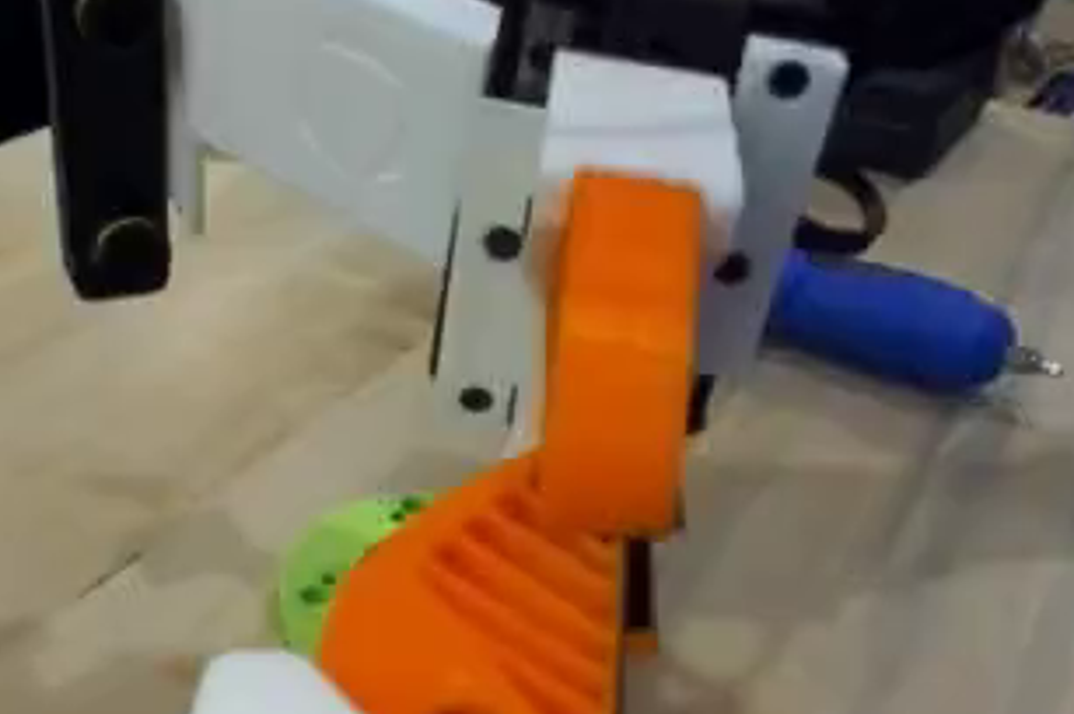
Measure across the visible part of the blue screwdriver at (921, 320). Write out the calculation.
Actual span ≈ 4.6 cm
Edge pixels: (906, 380), (932, 278)
Span in the image = √((932 - 906)² + (380 - 278)²) = 105 px
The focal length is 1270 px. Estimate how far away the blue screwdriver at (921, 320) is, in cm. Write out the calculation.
Distance = focal length × actual span / span in the image = 1270 × 4.6 / 105 = 55.6 cm
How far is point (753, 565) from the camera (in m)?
0.46
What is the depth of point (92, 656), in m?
0.40
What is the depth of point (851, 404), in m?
0.56
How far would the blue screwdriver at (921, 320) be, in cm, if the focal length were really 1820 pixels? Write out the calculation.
Distance = focal length × actual span / span in the image = 1820 × 4.6 / 105 = 79.7 cm
